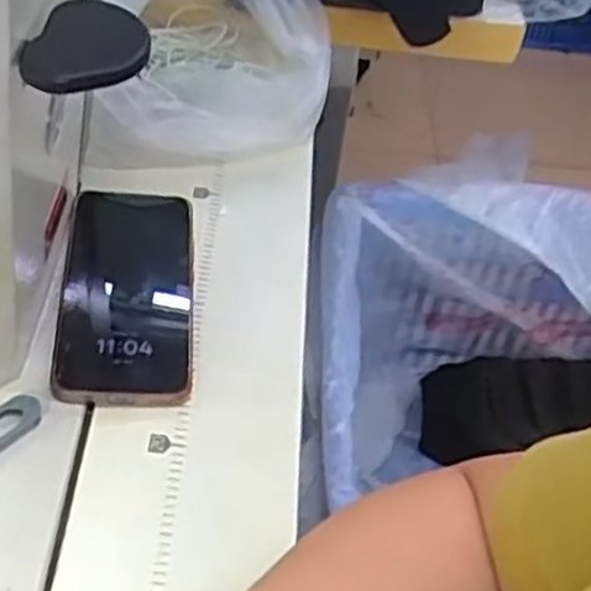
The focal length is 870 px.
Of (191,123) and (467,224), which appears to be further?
(467,224)

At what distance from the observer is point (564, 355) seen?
1.024 metres

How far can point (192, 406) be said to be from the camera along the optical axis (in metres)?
0.476

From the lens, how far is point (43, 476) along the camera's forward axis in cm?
42.8

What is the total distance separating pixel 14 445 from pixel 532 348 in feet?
2.434

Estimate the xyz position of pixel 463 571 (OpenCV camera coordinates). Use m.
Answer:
(0.064, 0.106, 0.339)

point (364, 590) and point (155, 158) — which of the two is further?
point (155, 158)

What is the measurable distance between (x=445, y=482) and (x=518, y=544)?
2.21 inches

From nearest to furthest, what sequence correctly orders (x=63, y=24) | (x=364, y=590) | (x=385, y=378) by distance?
(x=364, y=590)
(x=63, y=24)
(x=385, y=378)

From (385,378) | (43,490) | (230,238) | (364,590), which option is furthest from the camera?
(385,378)

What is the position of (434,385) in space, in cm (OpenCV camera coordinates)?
(15.0, 9.6, 94.4)

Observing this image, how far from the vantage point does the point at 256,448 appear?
47.7 centimetres

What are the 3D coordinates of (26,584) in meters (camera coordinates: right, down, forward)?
(-0.124, 0.132, 0.400)

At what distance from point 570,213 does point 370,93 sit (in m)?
0.990

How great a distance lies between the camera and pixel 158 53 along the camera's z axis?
0.651 meters

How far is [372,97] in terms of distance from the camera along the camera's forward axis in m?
1.783

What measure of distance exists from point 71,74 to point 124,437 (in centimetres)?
21.4

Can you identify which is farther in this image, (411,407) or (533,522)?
(411,407)

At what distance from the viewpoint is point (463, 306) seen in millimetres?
955

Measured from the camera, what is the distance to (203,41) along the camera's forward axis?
68.0cm

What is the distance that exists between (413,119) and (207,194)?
1342 mm

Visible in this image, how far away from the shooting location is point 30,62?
32.6cm

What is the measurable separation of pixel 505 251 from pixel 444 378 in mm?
151
